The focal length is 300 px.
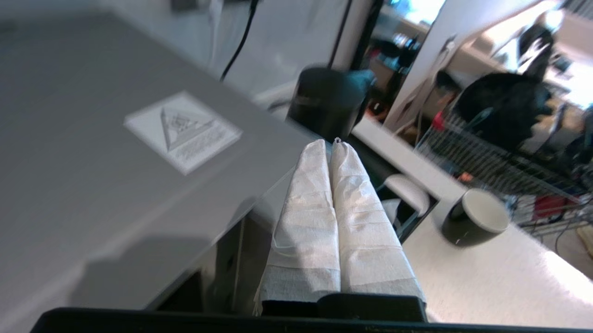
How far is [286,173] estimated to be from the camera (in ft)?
0.70

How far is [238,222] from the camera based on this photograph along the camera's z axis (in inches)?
7.39

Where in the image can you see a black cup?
(477, 217)

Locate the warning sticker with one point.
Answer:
(183, 132)

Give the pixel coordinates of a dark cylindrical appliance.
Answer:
(328, 101)
